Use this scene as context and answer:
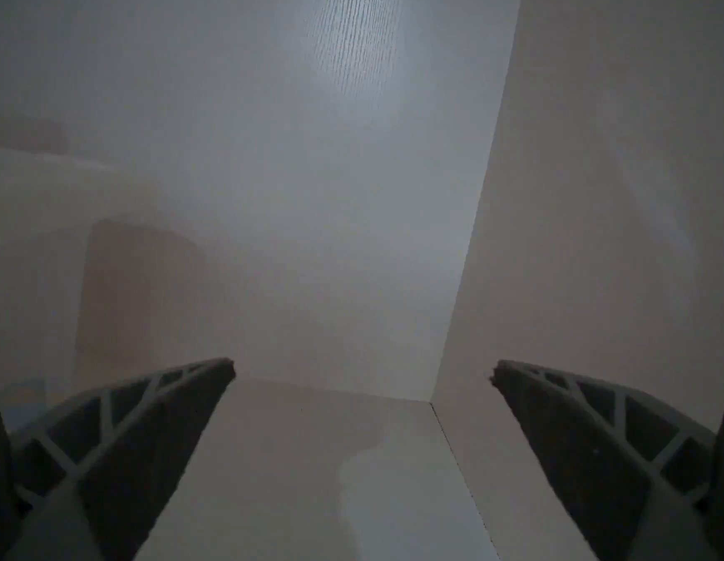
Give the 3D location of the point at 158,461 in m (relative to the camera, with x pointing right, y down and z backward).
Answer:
(-0.041, 0.037, -0.079)

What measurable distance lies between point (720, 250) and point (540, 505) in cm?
20.4

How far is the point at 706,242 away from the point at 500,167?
26.8cm

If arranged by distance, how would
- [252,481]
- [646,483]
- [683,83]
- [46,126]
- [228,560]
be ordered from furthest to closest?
[46,126], [252,481], [228,560], [683,83], [646,483]

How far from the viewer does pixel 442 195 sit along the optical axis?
17.92 inches

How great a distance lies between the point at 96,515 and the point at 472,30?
49.6 centimetres

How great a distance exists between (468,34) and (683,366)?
0.393 m

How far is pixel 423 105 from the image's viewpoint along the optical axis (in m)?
0.427

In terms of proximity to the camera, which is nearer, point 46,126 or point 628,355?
point 628,355

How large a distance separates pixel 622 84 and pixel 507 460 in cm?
29.2

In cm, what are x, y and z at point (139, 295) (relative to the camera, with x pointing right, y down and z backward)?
(-26.2, 2.0, -46.4)

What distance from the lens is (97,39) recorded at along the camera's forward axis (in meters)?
0.383

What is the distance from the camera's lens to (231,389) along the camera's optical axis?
471 mm

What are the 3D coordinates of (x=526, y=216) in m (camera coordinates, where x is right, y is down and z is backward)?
(0.146, -0.056, -0.348)

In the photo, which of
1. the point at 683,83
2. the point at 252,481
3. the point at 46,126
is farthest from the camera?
the point at 46,126

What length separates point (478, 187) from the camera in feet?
1.493

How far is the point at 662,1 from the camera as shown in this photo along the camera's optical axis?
19.4cm

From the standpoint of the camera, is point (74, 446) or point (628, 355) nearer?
point (74, 446)

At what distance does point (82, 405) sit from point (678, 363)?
229mm

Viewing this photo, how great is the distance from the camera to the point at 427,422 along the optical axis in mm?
482

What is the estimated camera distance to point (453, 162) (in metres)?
0.446

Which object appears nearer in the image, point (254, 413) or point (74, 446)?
point (74, 446)

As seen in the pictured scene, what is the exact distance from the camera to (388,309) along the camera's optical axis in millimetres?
488
